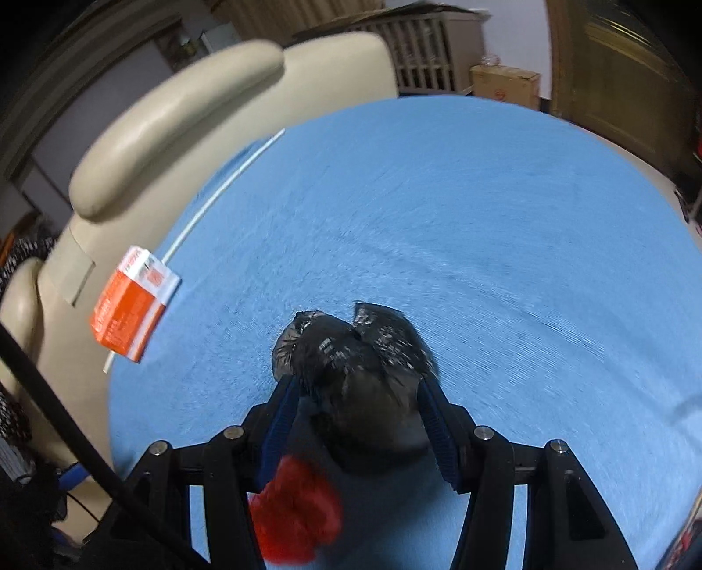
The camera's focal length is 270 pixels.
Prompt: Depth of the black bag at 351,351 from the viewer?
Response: 14.2cm

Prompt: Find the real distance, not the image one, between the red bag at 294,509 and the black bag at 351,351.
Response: 9.6cm

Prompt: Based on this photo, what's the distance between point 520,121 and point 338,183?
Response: 32.5cm

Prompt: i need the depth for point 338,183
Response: 30.4cm

